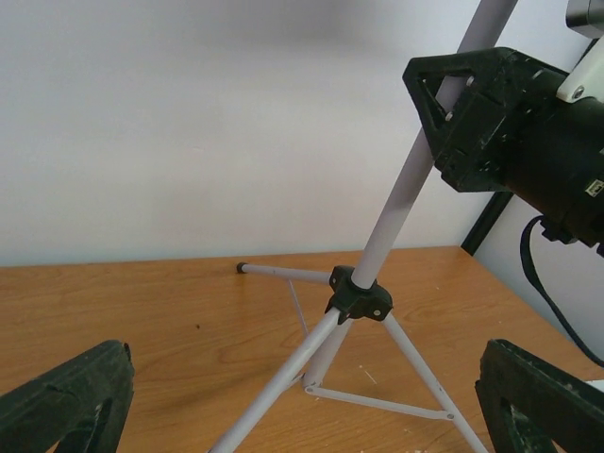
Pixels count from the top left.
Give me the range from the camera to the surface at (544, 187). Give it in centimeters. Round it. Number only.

18

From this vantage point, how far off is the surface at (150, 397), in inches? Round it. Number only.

16

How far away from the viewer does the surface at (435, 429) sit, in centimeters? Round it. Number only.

47

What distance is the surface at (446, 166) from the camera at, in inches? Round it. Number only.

8

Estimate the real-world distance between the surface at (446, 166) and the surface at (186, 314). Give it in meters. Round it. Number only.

0.43

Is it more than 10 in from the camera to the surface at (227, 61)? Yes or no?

Yes

